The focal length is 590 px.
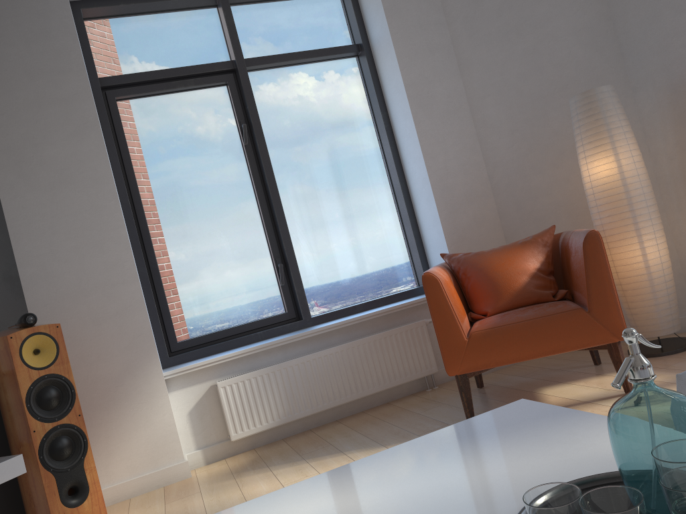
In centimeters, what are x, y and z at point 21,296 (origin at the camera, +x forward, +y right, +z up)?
(319, -172, -21)

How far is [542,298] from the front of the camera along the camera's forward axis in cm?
309

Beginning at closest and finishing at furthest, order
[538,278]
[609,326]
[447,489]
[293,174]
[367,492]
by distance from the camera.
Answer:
1. [447,489]
2. [367,492]
3. [609,326]
4. [538,278]
5. [293,174]

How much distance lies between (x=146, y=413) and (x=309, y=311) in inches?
48.3

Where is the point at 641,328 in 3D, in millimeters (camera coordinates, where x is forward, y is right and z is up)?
(3384, 1700, -406)

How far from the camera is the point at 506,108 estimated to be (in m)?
4.05

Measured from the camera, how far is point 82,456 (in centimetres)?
276

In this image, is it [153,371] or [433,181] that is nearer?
[153,371]

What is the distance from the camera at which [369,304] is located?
13.6ft

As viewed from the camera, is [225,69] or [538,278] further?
[225,69]

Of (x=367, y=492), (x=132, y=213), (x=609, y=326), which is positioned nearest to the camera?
(x=367, y=492)

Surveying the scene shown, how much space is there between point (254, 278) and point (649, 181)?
250 centimetres

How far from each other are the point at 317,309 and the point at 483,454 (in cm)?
294

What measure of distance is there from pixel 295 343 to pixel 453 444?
2.46 m

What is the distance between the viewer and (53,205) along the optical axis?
130 inches

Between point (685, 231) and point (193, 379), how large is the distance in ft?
10.2

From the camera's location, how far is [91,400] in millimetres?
3244

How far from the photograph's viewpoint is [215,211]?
402 cm

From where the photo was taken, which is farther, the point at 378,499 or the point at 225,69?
the point at 225,69

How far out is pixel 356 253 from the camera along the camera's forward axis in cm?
429

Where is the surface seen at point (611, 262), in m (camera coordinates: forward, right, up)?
(3.42, 1.55, -0.03)

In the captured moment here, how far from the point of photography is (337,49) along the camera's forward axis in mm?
4340

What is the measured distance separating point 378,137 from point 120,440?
268cm
